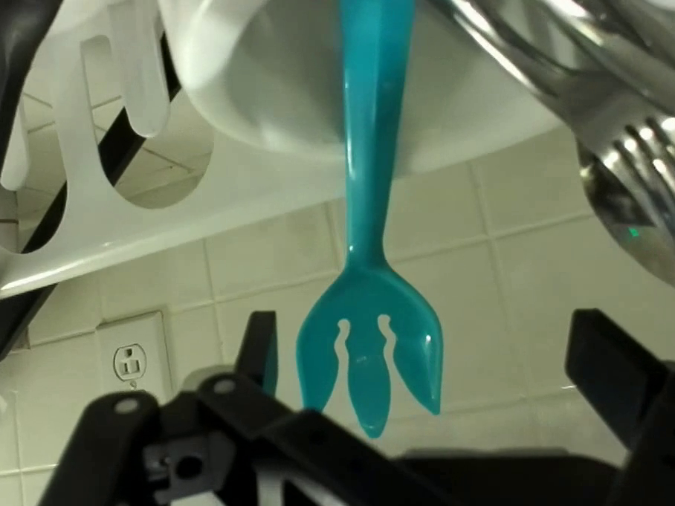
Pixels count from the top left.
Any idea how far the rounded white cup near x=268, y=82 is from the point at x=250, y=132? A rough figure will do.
15 millimetres.
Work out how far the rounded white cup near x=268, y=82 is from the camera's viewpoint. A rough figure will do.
151 millimetres.
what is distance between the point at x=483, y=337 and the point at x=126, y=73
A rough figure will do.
271 millimetres.
